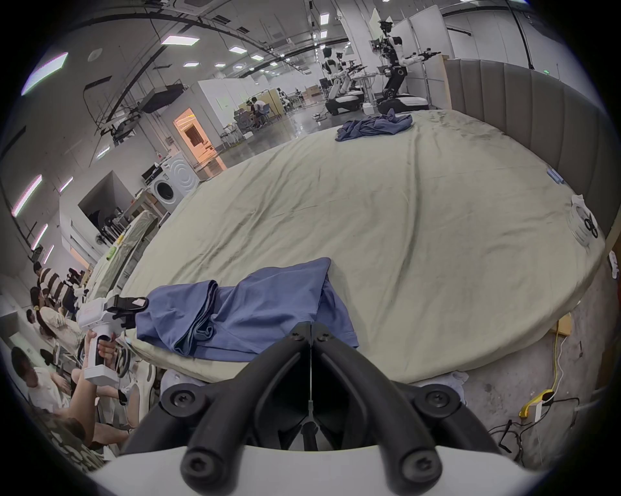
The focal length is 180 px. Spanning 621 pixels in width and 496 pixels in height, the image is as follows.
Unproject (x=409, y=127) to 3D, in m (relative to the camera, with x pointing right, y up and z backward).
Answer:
(0.409, 0.497, -0.578)

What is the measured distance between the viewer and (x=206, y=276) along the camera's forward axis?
0.382 metres

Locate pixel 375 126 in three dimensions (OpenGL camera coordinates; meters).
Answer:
(0.264, 0.493, -0.609)

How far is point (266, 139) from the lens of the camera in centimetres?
381.3

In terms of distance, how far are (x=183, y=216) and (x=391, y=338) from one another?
971 mm

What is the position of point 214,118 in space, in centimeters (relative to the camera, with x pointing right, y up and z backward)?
(-351.1, 477.7, -503.5)

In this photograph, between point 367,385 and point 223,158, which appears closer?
point 367,385

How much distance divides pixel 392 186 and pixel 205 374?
0.512 meters

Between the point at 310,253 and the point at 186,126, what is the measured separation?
8.257 meters

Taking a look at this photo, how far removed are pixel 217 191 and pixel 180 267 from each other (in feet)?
1.563

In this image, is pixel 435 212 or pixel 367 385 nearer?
pixel 367 385

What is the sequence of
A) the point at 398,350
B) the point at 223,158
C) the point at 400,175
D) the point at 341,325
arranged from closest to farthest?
the point at 398,350 < the point at 341,325 < the point at 400,175 < the point at 223,158

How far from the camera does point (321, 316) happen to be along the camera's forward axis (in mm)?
224

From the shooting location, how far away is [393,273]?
243mm

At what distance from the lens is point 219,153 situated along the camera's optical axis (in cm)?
551.0

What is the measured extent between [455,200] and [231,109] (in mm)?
7677

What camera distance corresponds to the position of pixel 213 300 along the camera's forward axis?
29.5 centimetres

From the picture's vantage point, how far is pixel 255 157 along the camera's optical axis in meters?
0.958

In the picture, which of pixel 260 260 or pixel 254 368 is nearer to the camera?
pixel 254 368

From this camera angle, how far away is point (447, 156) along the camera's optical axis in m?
0.376

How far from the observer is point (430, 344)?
0.536 feet

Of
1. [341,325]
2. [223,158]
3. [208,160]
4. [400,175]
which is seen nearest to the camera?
[341,325]

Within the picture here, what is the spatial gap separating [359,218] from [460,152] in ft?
1.360
